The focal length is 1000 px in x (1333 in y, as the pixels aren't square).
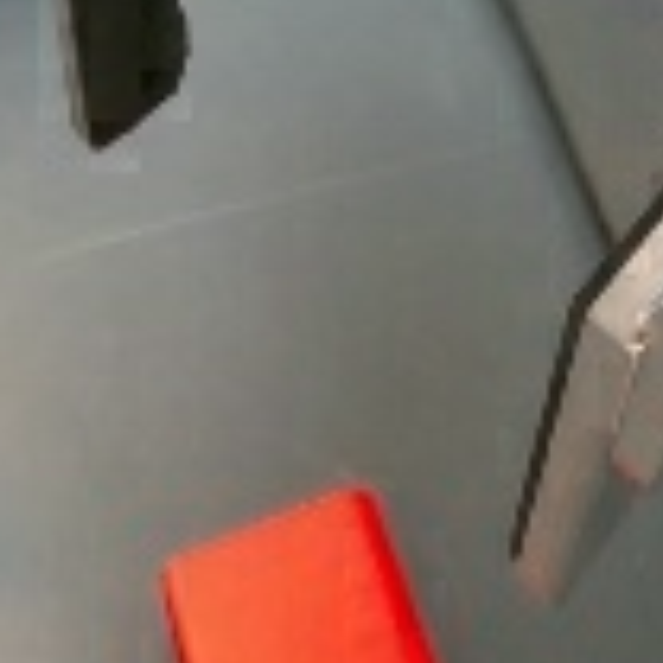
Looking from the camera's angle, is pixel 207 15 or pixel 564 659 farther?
pixel 207 15

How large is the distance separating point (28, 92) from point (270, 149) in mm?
79

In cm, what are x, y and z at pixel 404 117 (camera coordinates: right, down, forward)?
(2.2, -4.9, 32.0)

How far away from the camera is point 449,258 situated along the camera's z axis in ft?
0.957

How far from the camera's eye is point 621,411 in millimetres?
112

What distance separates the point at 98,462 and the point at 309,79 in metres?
0.124

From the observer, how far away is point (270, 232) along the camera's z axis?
293mm

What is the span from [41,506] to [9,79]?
12.4 centimetres

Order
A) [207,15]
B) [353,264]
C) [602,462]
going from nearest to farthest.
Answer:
1. [602,462]
2. [353,264]
3. [207,15]

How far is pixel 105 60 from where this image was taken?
0.153 metres

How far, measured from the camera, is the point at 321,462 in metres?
0.255

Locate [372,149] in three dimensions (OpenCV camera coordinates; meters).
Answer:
(0.012, -0.041, 0.312)

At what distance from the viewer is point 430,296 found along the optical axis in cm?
28.4

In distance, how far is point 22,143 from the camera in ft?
1.009

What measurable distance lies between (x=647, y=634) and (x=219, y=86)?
0.180m

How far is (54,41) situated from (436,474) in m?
0.171

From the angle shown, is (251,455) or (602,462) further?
(251,455)

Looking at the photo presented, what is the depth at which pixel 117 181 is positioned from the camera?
0.987 ft

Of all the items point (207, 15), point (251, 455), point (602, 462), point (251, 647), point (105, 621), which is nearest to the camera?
point (602, 462)

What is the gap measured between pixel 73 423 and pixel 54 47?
11.6cm

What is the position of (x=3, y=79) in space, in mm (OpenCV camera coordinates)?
(-105, -60, 321)

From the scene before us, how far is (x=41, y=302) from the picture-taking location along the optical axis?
277 mm

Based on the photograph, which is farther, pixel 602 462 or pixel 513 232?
pixel 513 232
